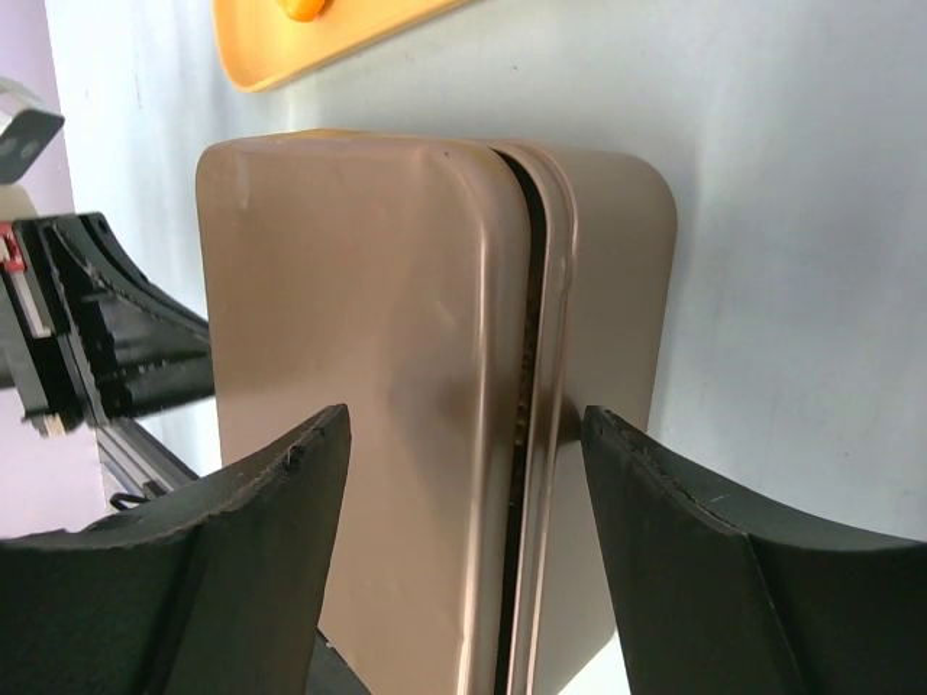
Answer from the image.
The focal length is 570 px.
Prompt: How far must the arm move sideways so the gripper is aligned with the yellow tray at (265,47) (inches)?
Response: left by 4.1

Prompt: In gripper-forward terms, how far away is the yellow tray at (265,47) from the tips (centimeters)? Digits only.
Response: 22.5

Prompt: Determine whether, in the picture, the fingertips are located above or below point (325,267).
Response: below

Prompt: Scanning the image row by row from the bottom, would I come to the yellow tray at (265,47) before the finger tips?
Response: no

